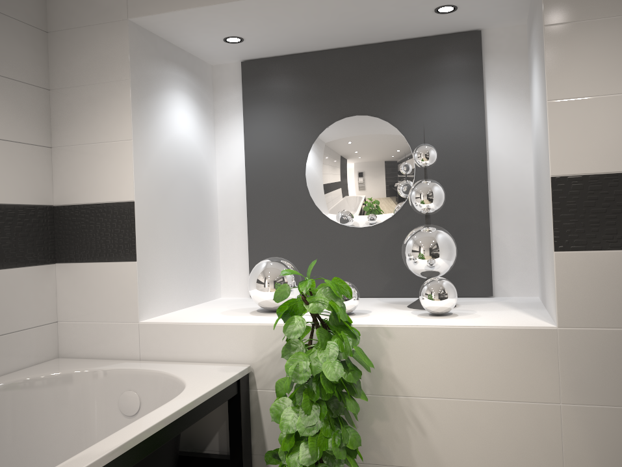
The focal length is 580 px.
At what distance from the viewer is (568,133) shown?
2099 millimetres

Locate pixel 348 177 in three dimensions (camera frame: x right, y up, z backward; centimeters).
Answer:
(21, 31, -314)

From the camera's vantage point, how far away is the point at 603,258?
2.08m

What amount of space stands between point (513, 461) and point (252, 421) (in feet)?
3.50

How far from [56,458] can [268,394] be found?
92 centimetres

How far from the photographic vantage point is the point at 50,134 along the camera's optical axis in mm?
2781

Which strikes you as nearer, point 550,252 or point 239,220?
point 550,252

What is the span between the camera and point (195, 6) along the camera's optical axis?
2.54 metres

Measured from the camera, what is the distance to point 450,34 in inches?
119

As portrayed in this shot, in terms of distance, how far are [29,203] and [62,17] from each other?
36.0 inches

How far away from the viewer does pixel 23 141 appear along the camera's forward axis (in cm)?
262

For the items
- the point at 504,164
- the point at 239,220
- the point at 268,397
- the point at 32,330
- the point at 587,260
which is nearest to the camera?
the point at 587,260

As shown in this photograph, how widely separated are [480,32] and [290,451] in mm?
2241

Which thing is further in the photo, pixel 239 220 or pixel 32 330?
pixel 239 220

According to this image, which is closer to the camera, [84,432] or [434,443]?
[434,443]

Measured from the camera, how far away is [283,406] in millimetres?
2120

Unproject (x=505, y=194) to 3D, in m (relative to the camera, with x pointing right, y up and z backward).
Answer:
(1.01, 0.20, -2.97)

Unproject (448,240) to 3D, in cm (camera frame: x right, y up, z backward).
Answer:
(64, -3, -268)

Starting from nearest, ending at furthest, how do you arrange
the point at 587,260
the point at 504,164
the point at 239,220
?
the point at 587,260
the point at 504,164
the point at 239,220

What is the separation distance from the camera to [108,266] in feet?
8.88

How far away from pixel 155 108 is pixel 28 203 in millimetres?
739

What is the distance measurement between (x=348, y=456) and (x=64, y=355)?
1510 millimetres

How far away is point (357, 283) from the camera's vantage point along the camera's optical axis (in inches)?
126
